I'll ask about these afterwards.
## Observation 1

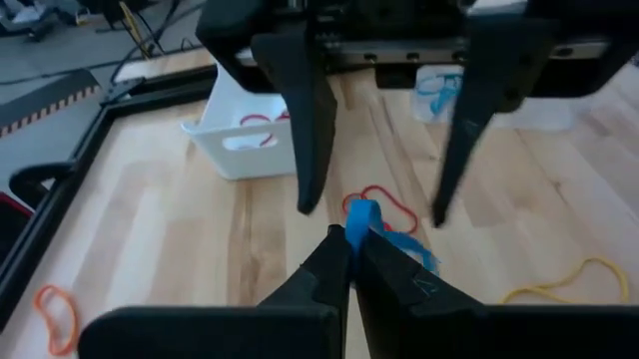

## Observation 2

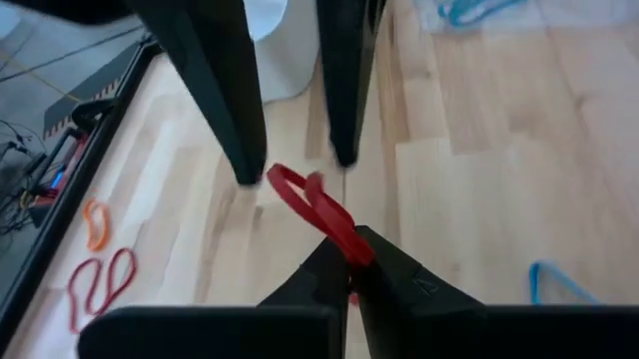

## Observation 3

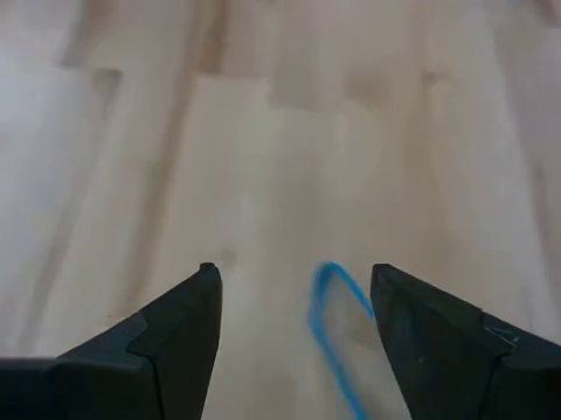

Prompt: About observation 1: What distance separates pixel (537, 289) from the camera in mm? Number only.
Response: 249

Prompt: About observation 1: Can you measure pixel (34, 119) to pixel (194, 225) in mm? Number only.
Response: 2738

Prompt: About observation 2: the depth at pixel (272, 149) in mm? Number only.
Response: 331

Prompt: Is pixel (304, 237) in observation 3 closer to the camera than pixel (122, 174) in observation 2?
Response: Yes

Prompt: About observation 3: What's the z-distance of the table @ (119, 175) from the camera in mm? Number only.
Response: 189

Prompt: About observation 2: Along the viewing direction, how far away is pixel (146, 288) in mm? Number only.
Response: 301

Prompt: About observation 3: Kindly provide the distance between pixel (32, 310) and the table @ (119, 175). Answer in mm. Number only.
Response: 74

